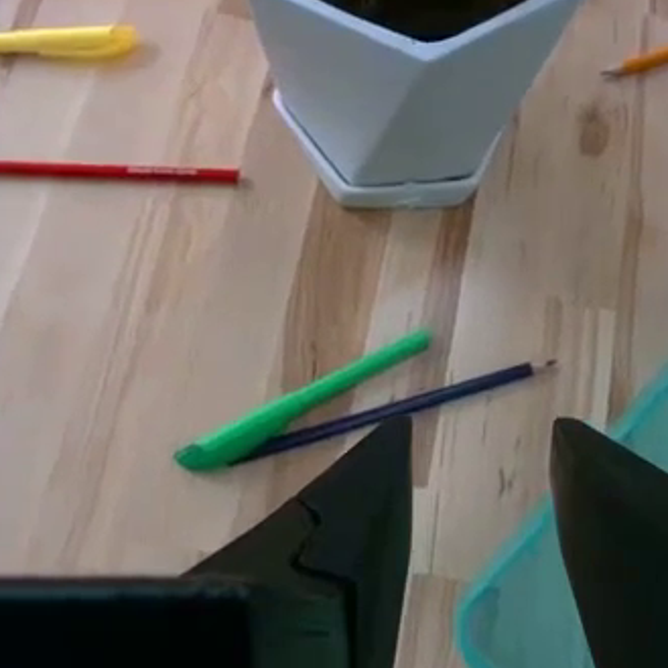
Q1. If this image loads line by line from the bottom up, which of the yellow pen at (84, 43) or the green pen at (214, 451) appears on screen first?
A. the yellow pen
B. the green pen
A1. B

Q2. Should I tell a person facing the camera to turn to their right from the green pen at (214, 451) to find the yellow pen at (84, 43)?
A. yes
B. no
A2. A

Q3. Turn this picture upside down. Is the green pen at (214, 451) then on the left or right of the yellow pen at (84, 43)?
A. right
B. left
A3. B

